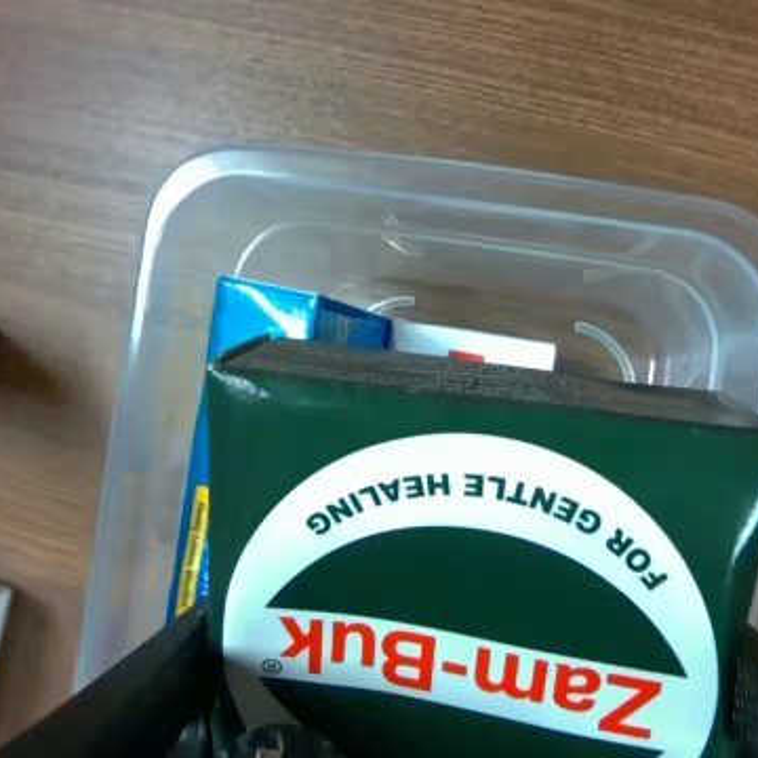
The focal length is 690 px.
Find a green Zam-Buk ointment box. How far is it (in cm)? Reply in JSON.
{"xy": [489, 527], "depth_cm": 7.1}
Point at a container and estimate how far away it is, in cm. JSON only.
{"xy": [634, 274], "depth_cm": 22.7}
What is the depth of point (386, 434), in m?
0.071
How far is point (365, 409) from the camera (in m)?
0.071
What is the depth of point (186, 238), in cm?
24.3
